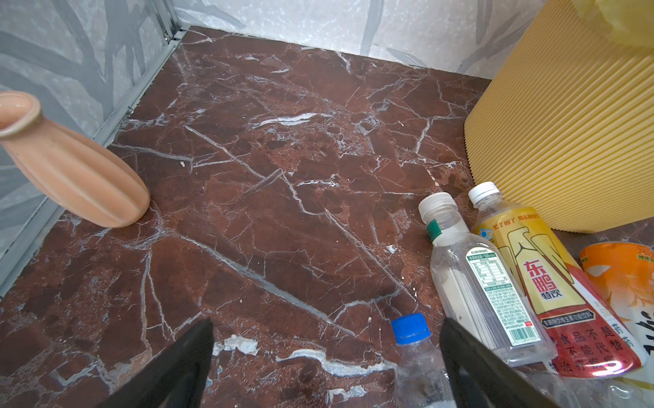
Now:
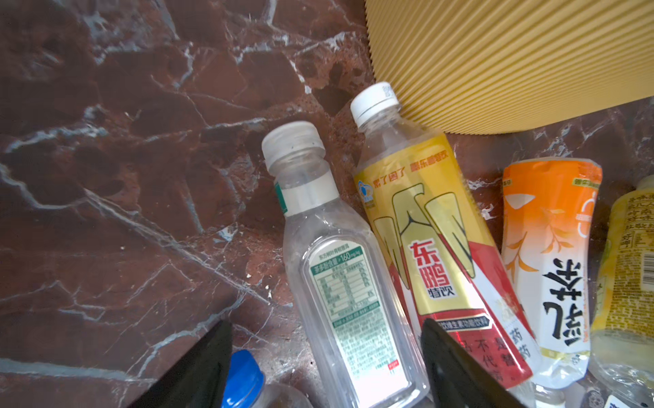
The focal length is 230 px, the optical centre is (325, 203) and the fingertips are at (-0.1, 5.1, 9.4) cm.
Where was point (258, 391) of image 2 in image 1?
[428, 334]
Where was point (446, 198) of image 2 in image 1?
[543, 236]
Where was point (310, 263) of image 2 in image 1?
[466, 254]
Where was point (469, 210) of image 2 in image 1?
[560, 246]
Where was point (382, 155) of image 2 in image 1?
[496, 212]
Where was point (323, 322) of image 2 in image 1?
[476, 289]
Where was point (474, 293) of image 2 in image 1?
[576, 294]
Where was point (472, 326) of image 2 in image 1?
[580, 319]
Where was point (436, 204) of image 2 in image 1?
[537, 238]
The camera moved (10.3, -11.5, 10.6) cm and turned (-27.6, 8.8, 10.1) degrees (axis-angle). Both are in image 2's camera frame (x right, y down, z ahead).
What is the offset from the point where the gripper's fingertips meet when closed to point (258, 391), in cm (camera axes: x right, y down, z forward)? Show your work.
Match in image 1: (428, 334)
Lens distortion: small
Without the rotation = (428, 334) rotated by (27.6, -8.8, -10.1) degrees = (387, 195)
Shift in y = 195 - 391 = -196 px
Pixels from centre = 195 - 203 = -8 px
Depth = (focal length * move down - pixels from centre * move ahead) / shift = (230 * (-11.5) - (-8) * 10.6) / (-196) = (-2645 - (-84.8)) / (-196) = -2560.2 / (-196) = 13.1 cm
Right of the camera ~ -3.9 cm
Down from the camera ~ 10.1 cm
Offset = (right, down, depth) - fingertips = (-3.9, 10.1, 13.1) - (-0.1, 5.1, 9.4) = (-3.8, 5.0, 3.7) cm
Would the fingertips close on that exact spot? no
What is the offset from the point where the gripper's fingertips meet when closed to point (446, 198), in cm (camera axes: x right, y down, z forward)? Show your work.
Match in image 1: (543, 236)
Lens distortion: small
Without the rotation = (543, 236) rotated by (27.6, -8.8, -10.1) degrees = (491, 90)
Shift in y = 90 - 198 = -108 px
Pixels from centre = 90 - 203 = -113 px
Depth = (focal length * move down - pixels from centre * move ahead) / shift = (230 * (-11.5) - (-113) * 10.6) / (-108) = (-2645 - (-1197.8)) / (-108) = -1447.2 / (-108) = 13.4 cm
Right of the camera = (x - centre x) * depth / focal length = (446 - 325) * 13.4 / 230 = 7.0 cm
Down from the camera = (y - centre y) * depth / focal length = (198 - 203) * 13.4 / 230 = -0.3 cm
Offset = (right, down, depth) - fingertips = (7.0, -0.3, 13.4) - (-0.1, 5.1, 9.4) = (7.1, -5.4, 4.0) cm
Would the fingertips close on that exact spot? no
